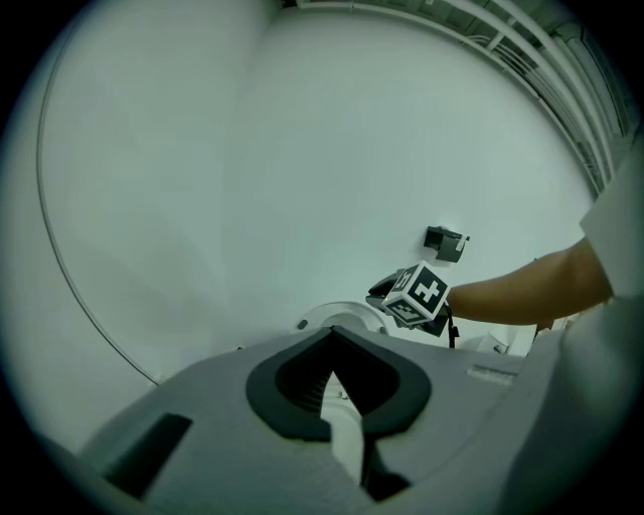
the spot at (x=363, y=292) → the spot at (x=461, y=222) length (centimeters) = 60.8
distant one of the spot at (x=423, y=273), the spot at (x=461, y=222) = spot at (x=461, y=222)
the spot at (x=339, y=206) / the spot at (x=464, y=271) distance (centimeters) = 73.5
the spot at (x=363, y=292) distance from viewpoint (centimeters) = 73.4
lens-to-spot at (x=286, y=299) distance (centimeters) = 78.3
